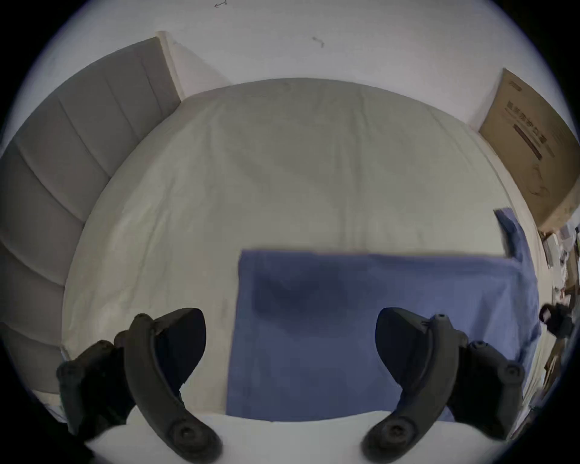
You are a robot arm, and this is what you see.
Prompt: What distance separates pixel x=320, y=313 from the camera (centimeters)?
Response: Its depth is about 12.7 centimeters.

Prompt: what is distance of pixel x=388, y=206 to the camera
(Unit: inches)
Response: That's 6.8 inches.

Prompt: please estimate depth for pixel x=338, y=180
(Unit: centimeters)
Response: The depth is 19.2 centimeters.

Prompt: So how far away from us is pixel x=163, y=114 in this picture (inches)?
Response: Maybe 16.4 inches.

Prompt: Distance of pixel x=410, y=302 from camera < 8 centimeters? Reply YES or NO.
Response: NO

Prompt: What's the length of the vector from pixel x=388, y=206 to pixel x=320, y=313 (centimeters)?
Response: Around 13.6 centimeters, point to point.

